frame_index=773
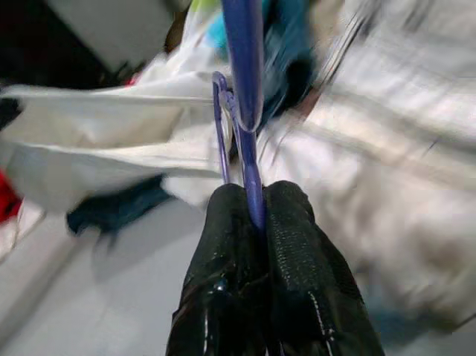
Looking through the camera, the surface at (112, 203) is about 33.2 centimeters away.
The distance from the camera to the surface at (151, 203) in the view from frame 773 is 32.6 centimeters.
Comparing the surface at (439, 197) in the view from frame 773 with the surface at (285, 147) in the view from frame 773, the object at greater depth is the surface at (285, 147) in the view from frame 773.
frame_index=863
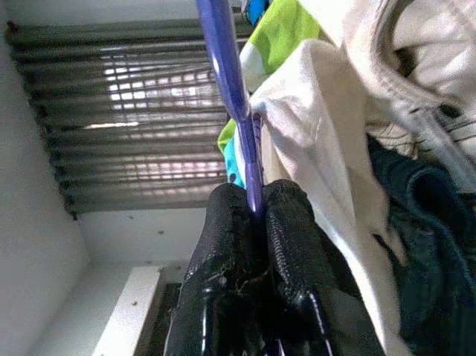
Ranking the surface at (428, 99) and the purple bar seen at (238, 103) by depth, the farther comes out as the surface at (428, 99).
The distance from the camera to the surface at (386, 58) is 13.9 centimeters.
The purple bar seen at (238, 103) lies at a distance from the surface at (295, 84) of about 9.5 centimeters.
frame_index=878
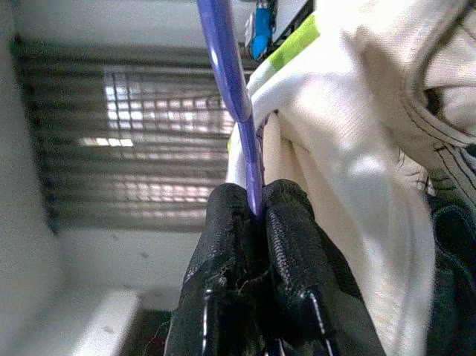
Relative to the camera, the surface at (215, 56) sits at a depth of 6.3 centimeters.
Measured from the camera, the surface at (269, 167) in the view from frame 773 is 23.0 centimeters away.
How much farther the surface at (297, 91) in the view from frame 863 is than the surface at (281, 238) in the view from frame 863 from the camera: 8.7 centimeters.
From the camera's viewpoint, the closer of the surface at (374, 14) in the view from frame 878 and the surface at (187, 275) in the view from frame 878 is the surface at (187, 275) in the view from frame 878.
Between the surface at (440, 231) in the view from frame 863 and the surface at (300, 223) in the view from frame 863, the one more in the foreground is the surface at (300, 223) in the view from frame 863.
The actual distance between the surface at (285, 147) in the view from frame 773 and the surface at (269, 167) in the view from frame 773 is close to 2.0 centimeters.
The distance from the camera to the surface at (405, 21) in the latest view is 13.7 centimeters.
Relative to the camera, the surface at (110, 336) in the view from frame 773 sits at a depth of 23.2 centimeters.
